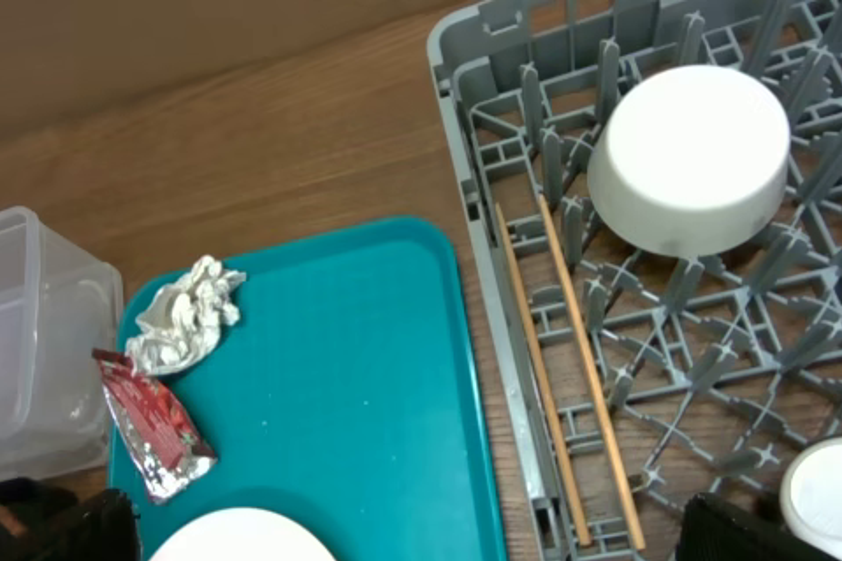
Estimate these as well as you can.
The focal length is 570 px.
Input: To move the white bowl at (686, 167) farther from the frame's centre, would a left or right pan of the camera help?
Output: left
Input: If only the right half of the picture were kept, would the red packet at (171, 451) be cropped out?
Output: yes
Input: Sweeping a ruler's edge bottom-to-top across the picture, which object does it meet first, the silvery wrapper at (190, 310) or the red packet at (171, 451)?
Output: the red packet
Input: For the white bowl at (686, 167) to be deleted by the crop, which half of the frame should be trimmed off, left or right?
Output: right
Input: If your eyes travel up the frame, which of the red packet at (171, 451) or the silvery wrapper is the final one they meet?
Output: the silvery wrapper
